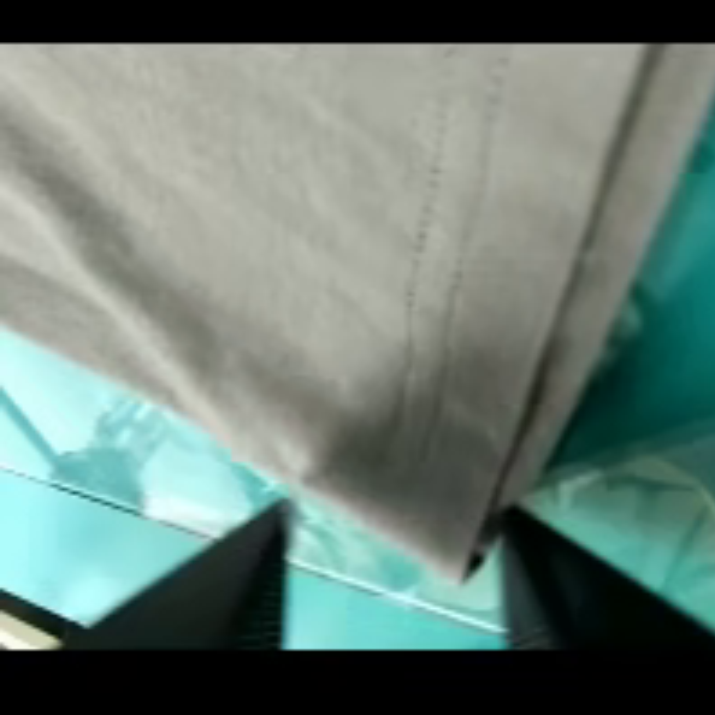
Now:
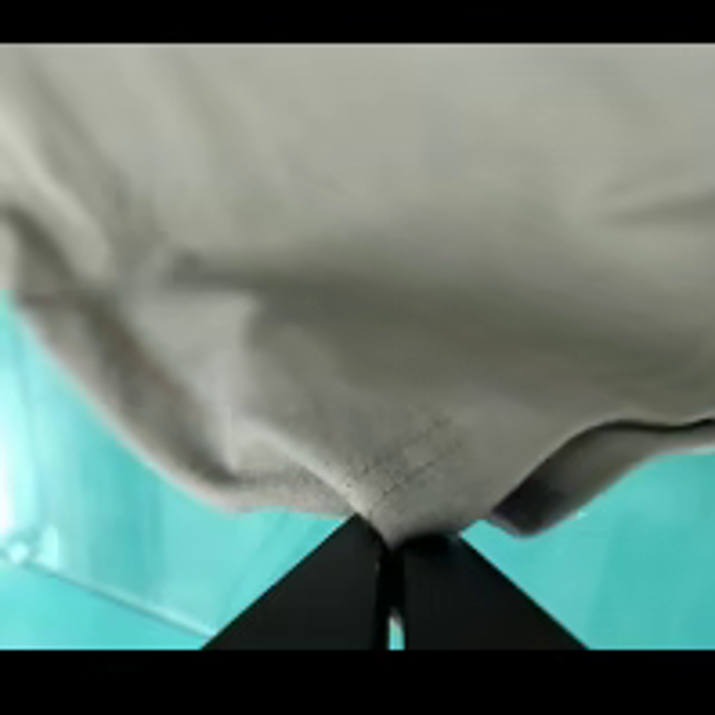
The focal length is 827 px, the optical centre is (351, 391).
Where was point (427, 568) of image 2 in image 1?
on the gripper
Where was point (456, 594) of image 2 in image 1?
on the gripper
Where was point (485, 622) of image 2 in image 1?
on the gripper
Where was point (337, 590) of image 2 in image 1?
on the gripper
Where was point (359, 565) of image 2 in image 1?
on the gripper
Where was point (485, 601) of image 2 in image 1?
on the gripper
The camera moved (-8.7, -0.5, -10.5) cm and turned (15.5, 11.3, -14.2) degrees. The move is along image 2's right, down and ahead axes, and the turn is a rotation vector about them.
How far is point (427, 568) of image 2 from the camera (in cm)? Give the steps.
Match in image 1: it moves with the camera, so can't triangulate
Estimated depth ≈ 15.5 cm
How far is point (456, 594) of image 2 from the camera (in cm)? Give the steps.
Match in image 1: it moves with the camera, so can't triangulate
Estimated depth ≈ 14.3 cm
